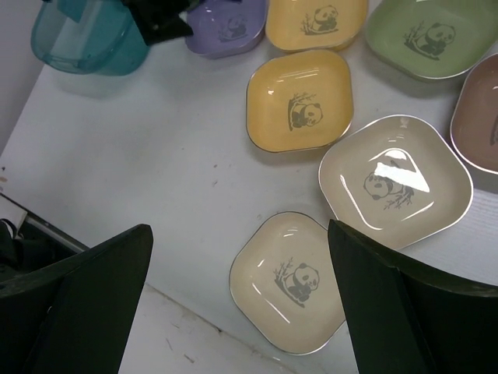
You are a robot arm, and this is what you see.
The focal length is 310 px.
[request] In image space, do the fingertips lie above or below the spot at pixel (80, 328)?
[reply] above
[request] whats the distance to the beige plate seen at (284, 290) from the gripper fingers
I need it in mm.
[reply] 269
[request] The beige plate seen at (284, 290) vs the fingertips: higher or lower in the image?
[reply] lower
